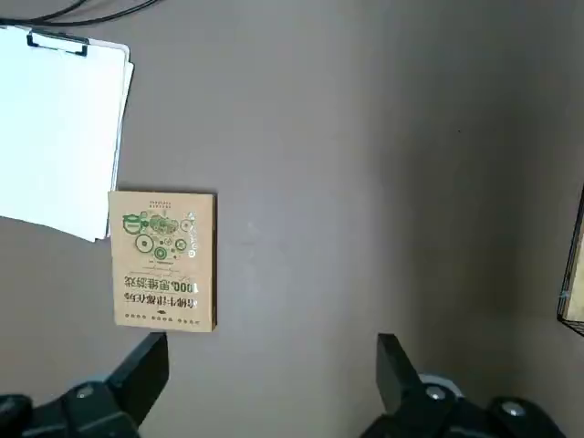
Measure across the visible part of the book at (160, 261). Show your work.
Real span ≈ 17.4 cm
Edges: (112, 262), (214, 261)
Span in pixels = √((214 - 112)² + (262 - 261)²) = 102 px
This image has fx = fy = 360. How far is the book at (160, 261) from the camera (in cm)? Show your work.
Depth = focal length × real span / span in pixels = 360 × 17.4 / 102 = 61.4 cm
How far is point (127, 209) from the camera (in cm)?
56.4
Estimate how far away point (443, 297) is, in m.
0.563
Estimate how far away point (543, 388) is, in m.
0.572
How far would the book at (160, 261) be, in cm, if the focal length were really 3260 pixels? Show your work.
Depth = focal length × real span / span in pixels = 3260 × 17.4 / 102 = 556.1 cm
